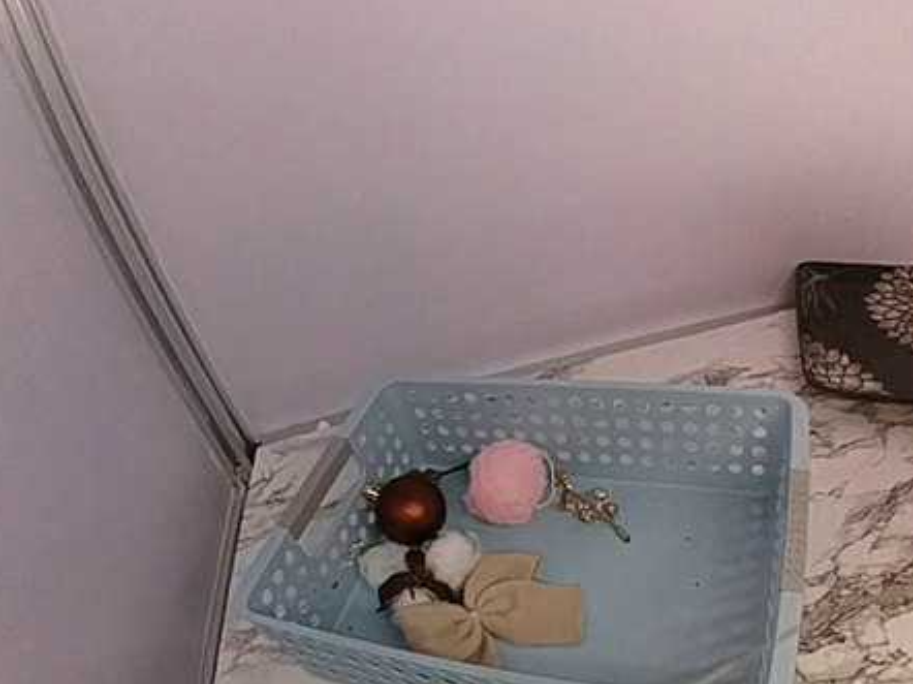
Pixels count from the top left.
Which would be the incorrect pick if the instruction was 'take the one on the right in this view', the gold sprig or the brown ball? The brown ball
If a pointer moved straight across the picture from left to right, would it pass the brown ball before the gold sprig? Yes
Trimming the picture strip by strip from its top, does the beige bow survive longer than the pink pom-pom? Yes
